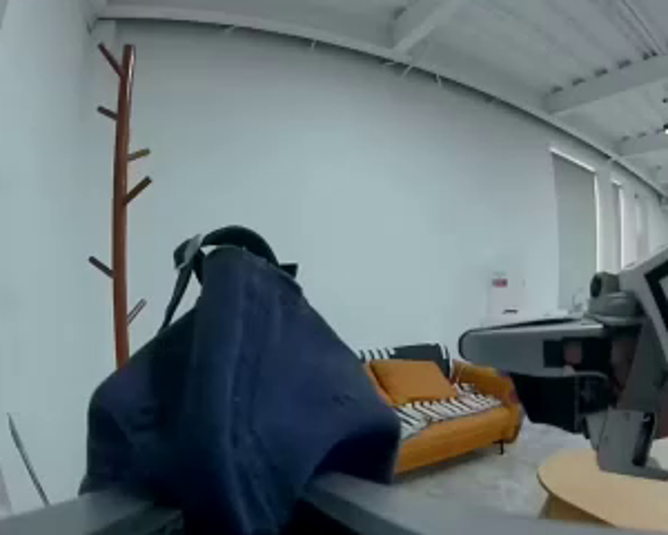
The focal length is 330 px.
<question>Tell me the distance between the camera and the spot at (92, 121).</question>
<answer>It's roughly 133 cm from the lens.</answer>
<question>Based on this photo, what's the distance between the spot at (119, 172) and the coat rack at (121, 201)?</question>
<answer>7 cm</answer>
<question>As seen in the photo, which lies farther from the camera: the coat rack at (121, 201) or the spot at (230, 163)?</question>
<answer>The spot at (230, 163) sits farther back.</answer>
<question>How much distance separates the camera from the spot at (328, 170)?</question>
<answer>199 cm.</answer>
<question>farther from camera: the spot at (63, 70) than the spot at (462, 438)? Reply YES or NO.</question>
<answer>NO.</answer>
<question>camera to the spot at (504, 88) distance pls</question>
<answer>About 262 cm.</answer>
